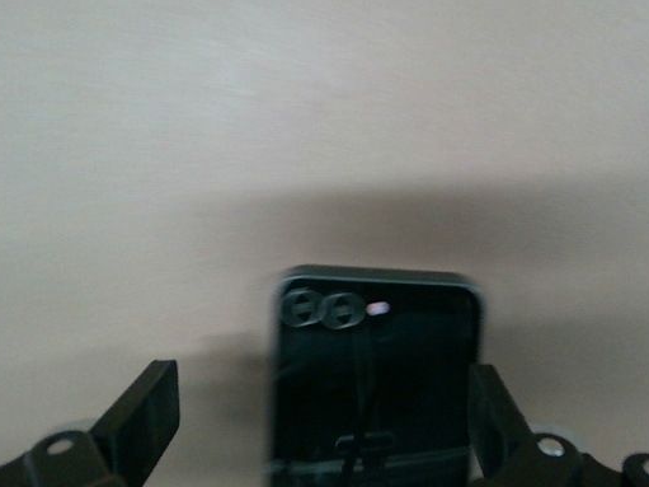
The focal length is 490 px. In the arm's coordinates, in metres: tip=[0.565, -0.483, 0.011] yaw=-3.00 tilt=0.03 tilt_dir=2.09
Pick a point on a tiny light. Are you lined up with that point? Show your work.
Tiny light: at (379, 309)
Spot straight below the gripper: (324, 373)
Gap right in the picture ≈ 0.018 m
Gap up in the picture ≈ 0.022 m
Picture right, in the arm's axes = (cos(yaw), sin(yaw)) = (cos(-3.00), sin(-3.00)) = (-0.990, -0.141)
Picture up, in the arm's axes = (-sin(yaw), cos(yaw)) = (0.141, -0.990)
Move = gap right × picture right + gap up × picture up = 0.018 × (-0.990, -0.141) + 0.022 × (0.141, -0.990) = (-0.015, -0.024) m
Target = tip + move = (0.565, -0.483) + (-0.015, -0.024) = (0.550, -0.507) m
Distance to move = √((-0.015)² + (-0.024)²) = 0.028 m
Lined up (within 0.02 m)? 0.028 ≥ 0.02, so no
